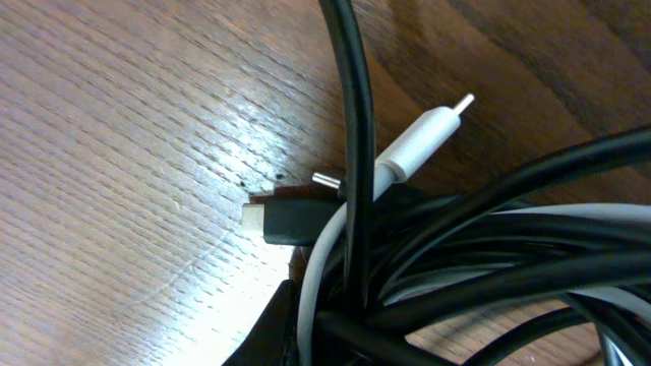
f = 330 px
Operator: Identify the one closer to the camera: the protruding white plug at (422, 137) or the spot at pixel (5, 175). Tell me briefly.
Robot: The protruding white plug at (422, 137).
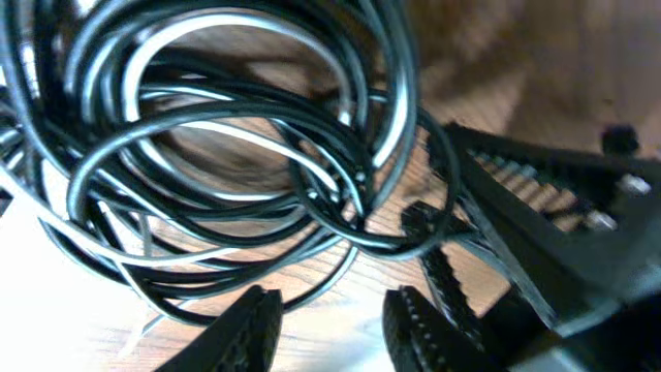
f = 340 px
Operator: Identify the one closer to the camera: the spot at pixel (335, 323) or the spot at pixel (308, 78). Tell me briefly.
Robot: The spot at pixel (308, 78).
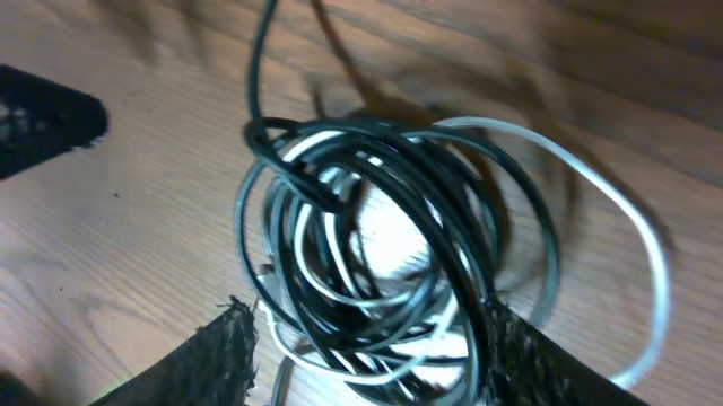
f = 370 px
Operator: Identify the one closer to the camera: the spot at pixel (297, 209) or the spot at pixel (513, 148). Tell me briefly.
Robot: The spot at pixel (513, 148).
